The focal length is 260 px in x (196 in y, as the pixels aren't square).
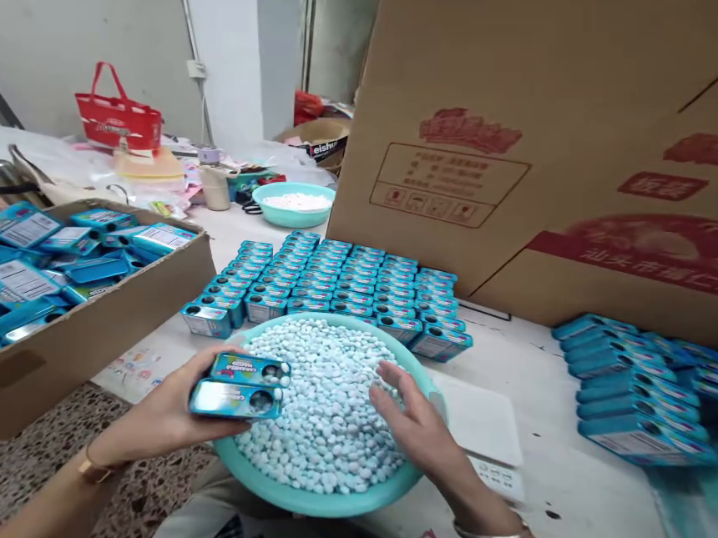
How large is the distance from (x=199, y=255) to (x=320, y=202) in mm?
670

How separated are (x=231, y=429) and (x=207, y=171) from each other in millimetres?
921

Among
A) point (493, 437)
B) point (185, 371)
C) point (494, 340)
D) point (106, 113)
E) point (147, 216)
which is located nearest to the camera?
point (185, 371)

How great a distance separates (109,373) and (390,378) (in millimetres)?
471

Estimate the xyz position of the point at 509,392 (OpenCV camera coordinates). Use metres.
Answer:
(0.269, 0.305, 0.548)

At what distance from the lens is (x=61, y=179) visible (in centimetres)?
59.7

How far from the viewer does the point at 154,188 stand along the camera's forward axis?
2.598ft

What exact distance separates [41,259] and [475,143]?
2.698 ft

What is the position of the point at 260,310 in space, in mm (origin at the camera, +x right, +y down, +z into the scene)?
(-194, 108, 477)

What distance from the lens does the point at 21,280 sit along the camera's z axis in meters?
0.313

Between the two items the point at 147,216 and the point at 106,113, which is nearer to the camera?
the point at 147,216

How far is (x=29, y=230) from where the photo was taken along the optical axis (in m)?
0.370

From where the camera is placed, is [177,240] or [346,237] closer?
[177,240]

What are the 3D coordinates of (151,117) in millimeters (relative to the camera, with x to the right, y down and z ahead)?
(-744, -731, 828)

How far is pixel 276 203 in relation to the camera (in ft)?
3.180

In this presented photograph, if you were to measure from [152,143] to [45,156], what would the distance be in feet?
1.192

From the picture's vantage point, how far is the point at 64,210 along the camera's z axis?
0.447 meters

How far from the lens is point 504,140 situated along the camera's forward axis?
0.477 meters

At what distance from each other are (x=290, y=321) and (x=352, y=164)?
0.444 m

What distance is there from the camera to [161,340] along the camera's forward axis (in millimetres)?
432

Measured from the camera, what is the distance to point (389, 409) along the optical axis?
0.285 metres

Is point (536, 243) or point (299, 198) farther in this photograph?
point (299, 198)

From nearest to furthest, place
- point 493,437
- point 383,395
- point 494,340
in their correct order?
point 383,395 < point 493,437 < point 494,340
